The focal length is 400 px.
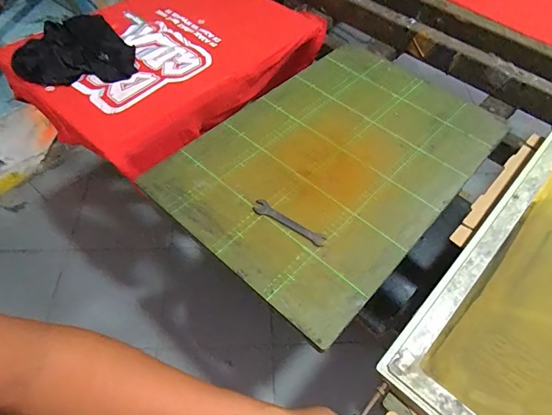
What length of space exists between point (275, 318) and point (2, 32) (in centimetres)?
153.4

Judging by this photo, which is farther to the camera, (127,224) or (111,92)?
(127,224)

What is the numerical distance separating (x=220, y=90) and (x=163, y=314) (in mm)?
1183

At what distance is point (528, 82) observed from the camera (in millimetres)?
802

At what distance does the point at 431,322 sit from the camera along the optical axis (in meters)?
0.500

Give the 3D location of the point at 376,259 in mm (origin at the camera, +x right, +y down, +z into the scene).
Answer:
(147, 76, 590)

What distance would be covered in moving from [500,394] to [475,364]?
4.0 centimetres

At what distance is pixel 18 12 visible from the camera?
5.418ft

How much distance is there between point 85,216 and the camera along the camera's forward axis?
170.2 centimetres

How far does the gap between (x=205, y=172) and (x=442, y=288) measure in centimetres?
39.6

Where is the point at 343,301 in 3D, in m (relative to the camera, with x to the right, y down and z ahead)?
(0.091, 0.127, 0.545)

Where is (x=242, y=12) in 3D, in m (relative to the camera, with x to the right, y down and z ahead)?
(-0.096, -0.562, 1.161)

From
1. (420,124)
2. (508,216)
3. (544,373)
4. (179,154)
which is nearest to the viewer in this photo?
(544,373)

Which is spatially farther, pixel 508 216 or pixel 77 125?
pixel 77 125

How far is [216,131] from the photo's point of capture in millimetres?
723

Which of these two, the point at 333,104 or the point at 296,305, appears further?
the point at 333,104

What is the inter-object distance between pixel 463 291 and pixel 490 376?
4.08 inches

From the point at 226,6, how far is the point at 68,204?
1.094 m

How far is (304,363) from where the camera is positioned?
1.513 meters

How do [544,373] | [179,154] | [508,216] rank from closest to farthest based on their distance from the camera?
[544,373] → [508,216] → [179,154]

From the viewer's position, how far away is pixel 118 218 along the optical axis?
1730 mm

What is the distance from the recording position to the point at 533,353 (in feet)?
1.668

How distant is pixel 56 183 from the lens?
1.808 meters
